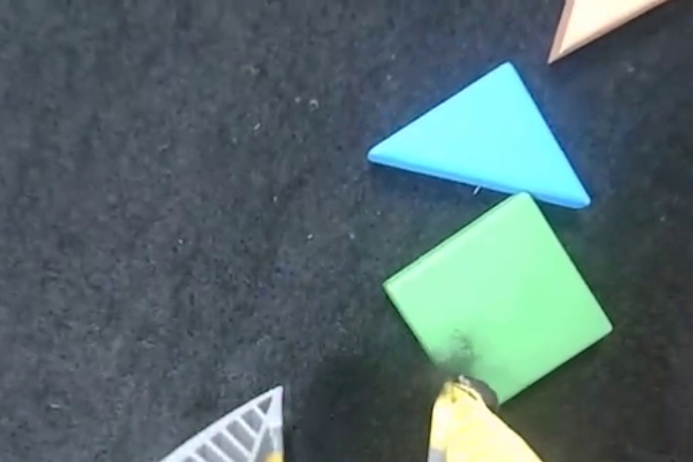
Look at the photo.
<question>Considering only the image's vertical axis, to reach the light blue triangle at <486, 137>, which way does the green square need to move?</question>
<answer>up</answer>
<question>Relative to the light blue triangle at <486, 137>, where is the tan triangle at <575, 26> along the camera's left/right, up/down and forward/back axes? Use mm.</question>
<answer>right 19, up 23, forward 1</answer>
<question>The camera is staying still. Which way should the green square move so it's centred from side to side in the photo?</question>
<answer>left</answer>
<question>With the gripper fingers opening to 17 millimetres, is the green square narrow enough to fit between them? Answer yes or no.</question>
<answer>No</answer>
